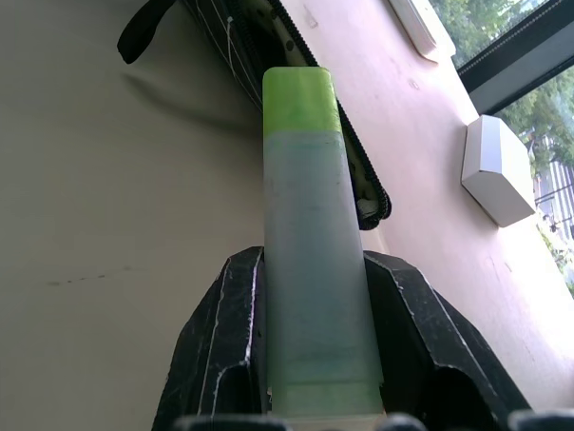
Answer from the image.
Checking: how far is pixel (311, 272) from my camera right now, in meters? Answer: 0.083 m
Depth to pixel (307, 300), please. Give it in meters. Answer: 0.080 m
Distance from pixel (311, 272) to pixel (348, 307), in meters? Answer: 0.011 m
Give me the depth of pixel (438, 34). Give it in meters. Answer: 0.575 m
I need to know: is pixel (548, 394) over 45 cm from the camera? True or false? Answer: false
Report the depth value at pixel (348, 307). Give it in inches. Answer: 3.1 in
